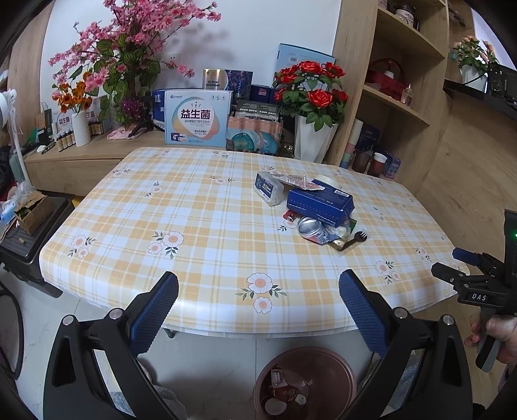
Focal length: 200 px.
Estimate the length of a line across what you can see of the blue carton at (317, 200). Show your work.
Physical span ≈ 13.2 cm
Opposite edges: (291, 189), (350, 215)
Apparent span = √((350 - 291)² + (215 - 189)²) = 64 px
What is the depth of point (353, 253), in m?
0.38
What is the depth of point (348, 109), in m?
0.62
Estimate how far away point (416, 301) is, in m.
0.29
